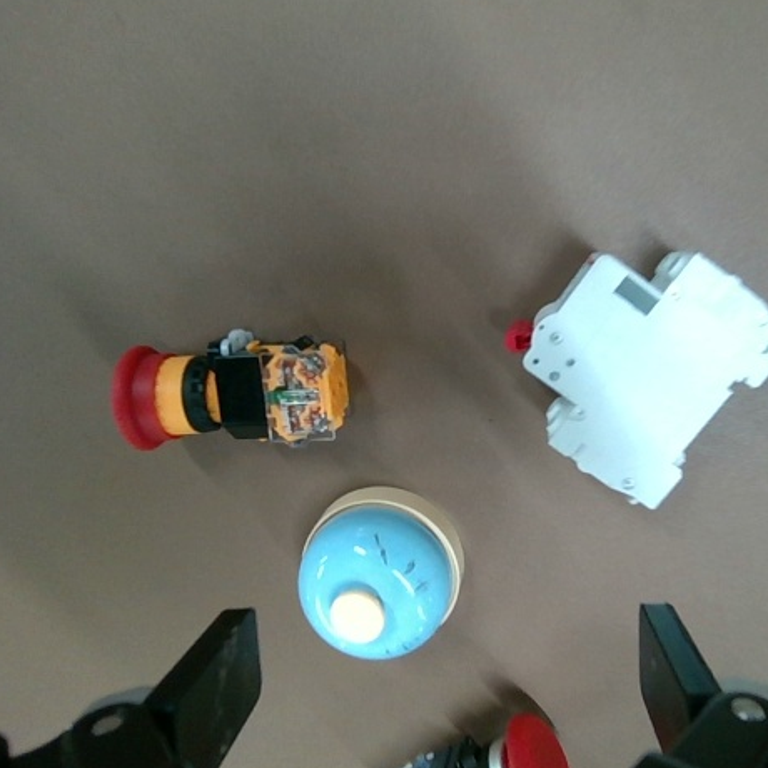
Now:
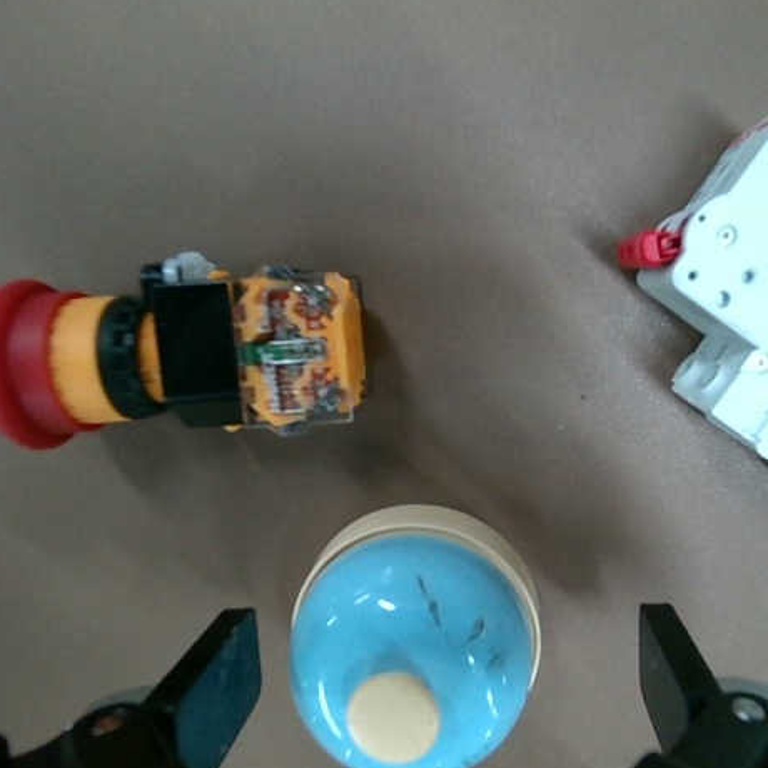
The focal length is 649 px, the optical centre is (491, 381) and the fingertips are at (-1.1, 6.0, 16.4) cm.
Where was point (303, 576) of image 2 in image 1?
[309, 530]
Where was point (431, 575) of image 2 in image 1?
[383, 533]
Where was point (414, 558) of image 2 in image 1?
[373, 522]
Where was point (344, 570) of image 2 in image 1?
[332, 528]
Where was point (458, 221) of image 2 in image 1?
[409, 303]
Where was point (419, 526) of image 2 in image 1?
[379, 502]
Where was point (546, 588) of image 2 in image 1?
[468, 543]
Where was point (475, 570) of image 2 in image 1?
[411, 530]
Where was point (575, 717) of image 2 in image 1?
[486, 626]
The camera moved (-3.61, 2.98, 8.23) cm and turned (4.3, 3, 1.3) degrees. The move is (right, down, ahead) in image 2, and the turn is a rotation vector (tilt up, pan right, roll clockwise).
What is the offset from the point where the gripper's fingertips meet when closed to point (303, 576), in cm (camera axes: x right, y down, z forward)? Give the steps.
Same point in image 1: (309, 530)
Lens distortion: small
With the camera's turn undone = (309, 530) rotated by (-4.3, -3, -1.3) degrees = (272, 590)
Disparity in x = 272 - 303 = -31 px
Pixels from centre = 272 - 491 = -219 px
Depth = (focal length * move right - pixels from centre * move ahead) / disparity = (649 * (-3.61) - (-219) * 8.23) / (-31) = (-2342.89 - (-1802.37)) / (-31) = -540.52 / (-31) = 17.4 cm
Right of the camera = (x - centre x) * depth / focal length = (303 - 491) * 17.4 / 649 = -5.0 cm
Down from the camera = (y - centre y) * depth / focal length = (576 - 381) * 17.4 / 649 = 5.2 cm
From the fingertips = (right, down, depth) - fingertips = (-5.0, 5.2, 17.4) - (-1.1, 6.0, 16.4) = (-3.9, -0.8, 1.0) cm
Between the fingers? maybe
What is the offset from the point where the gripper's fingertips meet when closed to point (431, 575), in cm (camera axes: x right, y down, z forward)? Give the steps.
Same point in image 1: (383, 533)
Lens distortion: small
With the camera's turn undone = (383, 533) rotated by (-4.3, -3, -1.3) degrees = (349, 590)
Disparity in x = 349 - 431 = -82 px
Pixels from centre = 349 - 491 = -142 px
Depth = (focal length * move right - pixels from centre * move ahead) / disparity = (649 * (-3.61) - (-142) * 8.23) / (-82) = (-2342.89 - (-1168.66)) / (-82) = -1174.23 / (-82) = 14.3 cm
Right of the camera = (x - centre x) * depth / focal length = (431 - 491) * 14.3 / 649 = -1.3 cm
Down from the camera = (y - centre y) * depth / focal length = (575 - 381) * 14.3 / 649 = 4.3 cm
From the fingertips = (right, down, depth) - fingertips = (-1.3, 4.3, 14.3) - (-1.1, 6.0, 16.4) = (-0.2, -1.7, -2.1) cm
Between the fingers? no
